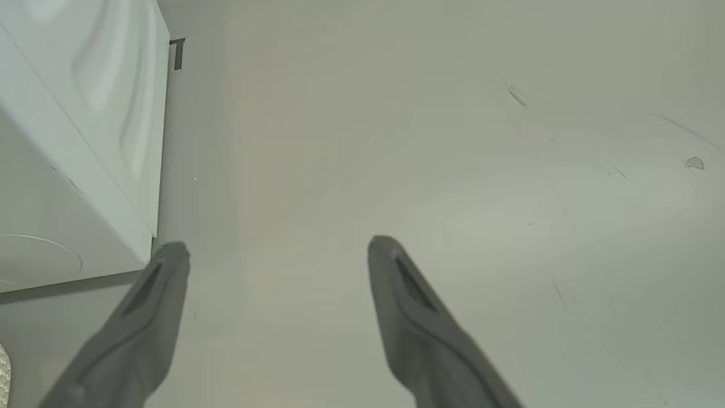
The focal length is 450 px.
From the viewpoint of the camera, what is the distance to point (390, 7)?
2.380ft

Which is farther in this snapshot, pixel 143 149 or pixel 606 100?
pixel 606 100

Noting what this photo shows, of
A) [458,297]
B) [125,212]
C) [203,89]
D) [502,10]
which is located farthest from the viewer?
[502,10]

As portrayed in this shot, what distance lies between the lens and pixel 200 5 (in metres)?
0.76

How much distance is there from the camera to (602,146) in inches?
22.16

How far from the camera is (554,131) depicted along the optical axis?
579 mm

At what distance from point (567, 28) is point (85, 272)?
0.70 meters

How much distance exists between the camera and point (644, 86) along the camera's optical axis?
61.3cm

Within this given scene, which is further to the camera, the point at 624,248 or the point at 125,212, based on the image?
the point at 624,248

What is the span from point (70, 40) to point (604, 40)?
0.65 m

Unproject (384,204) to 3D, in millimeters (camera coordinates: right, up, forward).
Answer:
(22, -1, 526)

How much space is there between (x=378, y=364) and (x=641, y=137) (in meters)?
0.39

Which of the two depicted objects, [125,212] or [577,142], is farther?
[577,142]

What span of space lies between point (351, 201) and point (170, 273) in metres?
0.44

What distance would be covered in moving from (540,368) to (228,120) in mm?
457

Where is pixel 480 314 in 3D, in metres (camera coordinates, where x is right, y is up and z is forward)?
(0.107, -0.103, 0.454)

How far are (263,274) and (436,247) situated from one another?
0.18 meters

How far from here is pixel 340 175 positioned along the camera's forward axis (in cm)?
54.9

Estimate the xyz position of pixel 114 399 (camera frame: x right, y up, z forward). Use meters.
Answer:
(-0.039, -0.032, 0.068)

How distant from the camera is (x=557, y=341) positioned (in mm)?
441

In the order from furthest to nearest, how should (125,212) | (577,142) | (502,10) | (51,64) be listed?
(502,10)
(577,142)
(125,212)
(51,64)

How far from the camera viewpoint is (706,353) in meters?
0.43

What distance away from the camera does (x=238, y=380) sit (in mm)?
422
